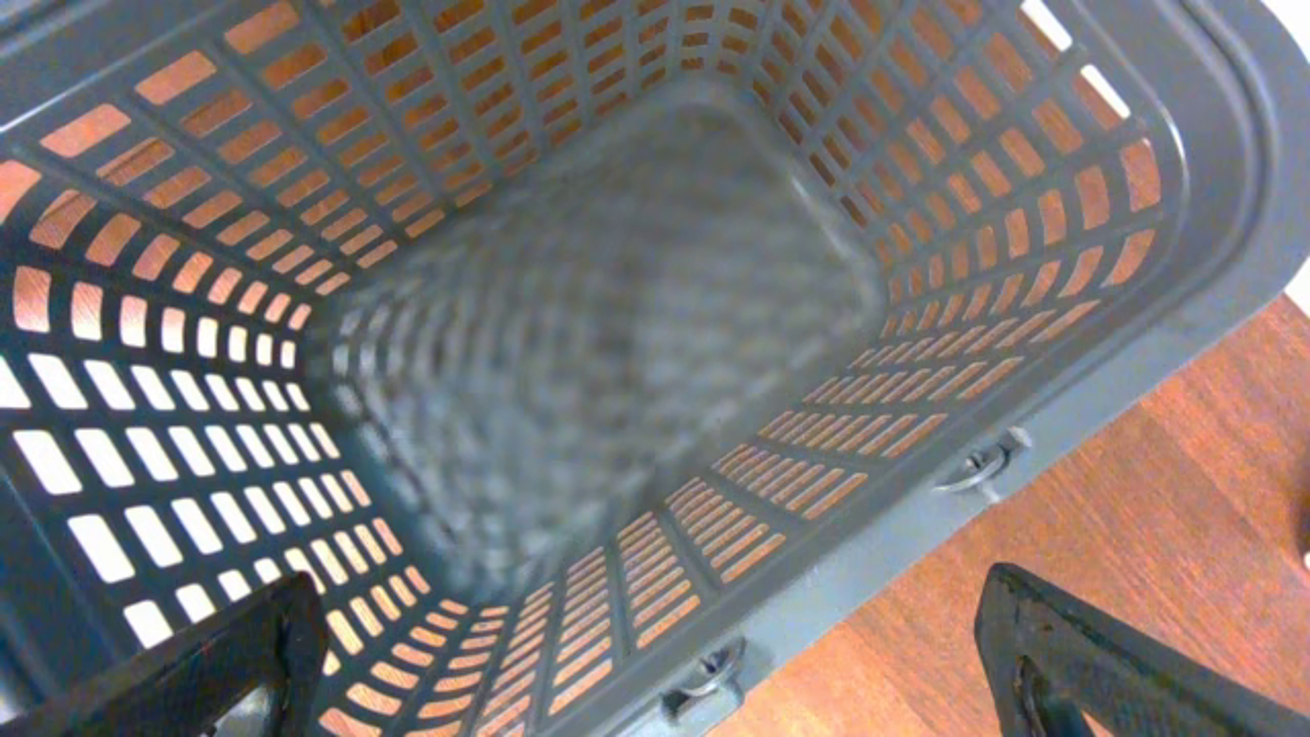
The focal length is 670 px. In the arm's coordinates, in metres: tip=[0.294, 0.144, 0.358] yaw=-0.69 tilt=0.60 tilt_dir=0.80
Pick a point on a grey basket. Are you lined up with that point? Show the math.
Grey basket: at (811, 246)
Going straight down, the gripper lands at: (627, 495)
Gap right in the image ≈ 0.126 m
Gap up in the image ≈ 0.173 m
Image right, in the arm's axes = (cos(yaw), sin(yaw)) = (cos(-0.69), sin(-0.69)) = (0.771, -0.637)
Image up, in the arm's axes = (-sin(yaw), cos(yaw)) = (0.637, 0.771)
Move = gap right · image right + gap up · image up = 0.126 · (0.771, -0.637) + 0.173 · (0.637, 0.771) = (0.207, 0.053) m
Target = tip + move = (0.294, 0.144) + (0.207, 0.053) = (0.501, 0.197) m
Distance to move = √(0.207² + 0.053²) = 0.214 m
Lined up (within 0.02 m)? 0.214 ≥ 0.02, so no
